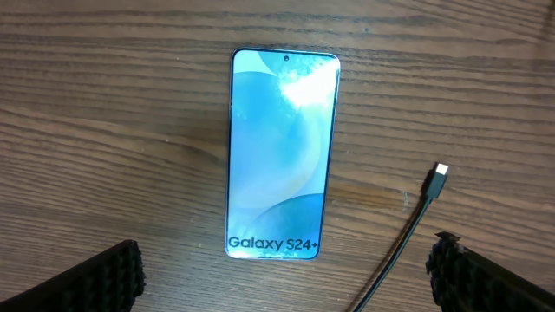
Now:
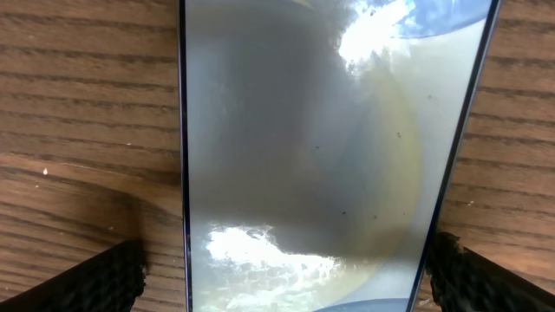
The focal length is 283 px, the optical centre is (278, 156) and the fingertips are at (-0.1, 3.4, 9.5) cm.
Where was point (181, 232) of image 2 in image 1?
[223, 167]
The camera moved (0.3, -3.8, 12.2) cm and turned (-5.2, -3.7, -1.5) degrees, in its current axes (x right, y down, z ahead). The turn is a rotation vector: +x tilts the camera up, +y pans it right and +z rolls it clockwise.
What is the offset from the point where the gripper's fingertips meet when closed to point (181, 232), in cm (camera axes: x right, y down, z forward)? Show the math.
In image 1: (223, 167)
Lens distortion: small
With the camera's turn undone = (223, 167) rotated by (5.2, 3.7, 1.5) degrees = (242, 140)
Parallax in y = 140 − 232 = -92 px
Pixels from centre = 140 − 156 = -16 px
Depth = (focal length × move down − pixels from centre × move ahead) / parallax = (283 × (-3.8) − (-16) × 12.2) / (-92) = (-1075.4 − (-195.2)) / (-92) = -880.2 / (-92) = 9.6 cm
Right of the camera = (x − centre x) × depth / focal length = (181 − 278) × 9.6 / 283 = -3.3 cm
Down from the camera = (y − centre y) × depth / focal length = (232 − 156) × 9.6 / 283 = 2.6 cm
Offset = (right, down, depth) − fingertips = (-3.3, 2.6, 9.6) − (-0.1, 3.4, 9.5) = (-3.2, -0.8, 0.1) cm
Between the fingers? maybe
